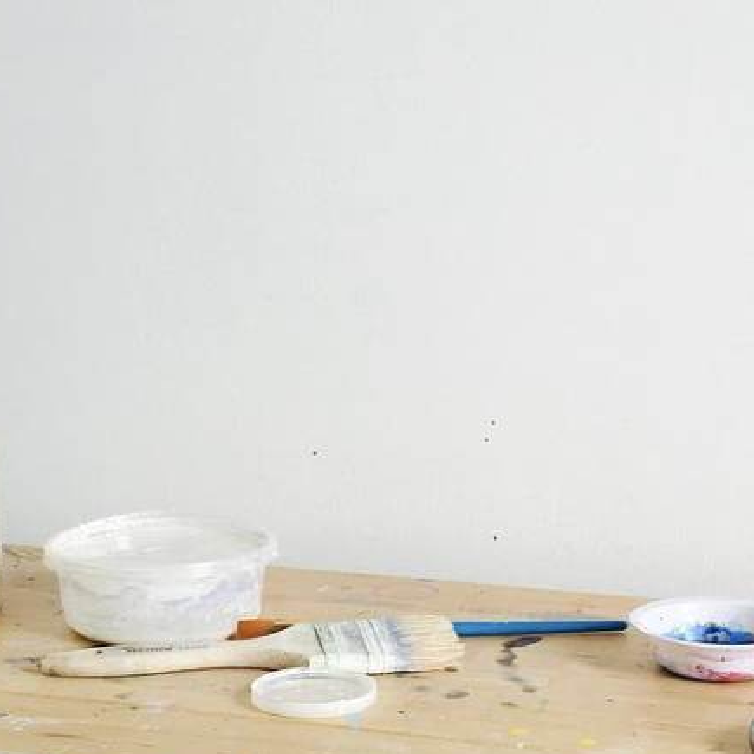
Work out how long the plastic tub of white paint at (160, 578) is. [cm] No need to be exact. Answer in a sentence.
I'd put the plastic tub of white paint at (160, 578) at 9 cm.

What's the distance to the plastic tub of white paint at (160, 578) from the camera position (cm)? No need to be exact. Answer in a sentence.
It's roughly 113 cm from the lens.

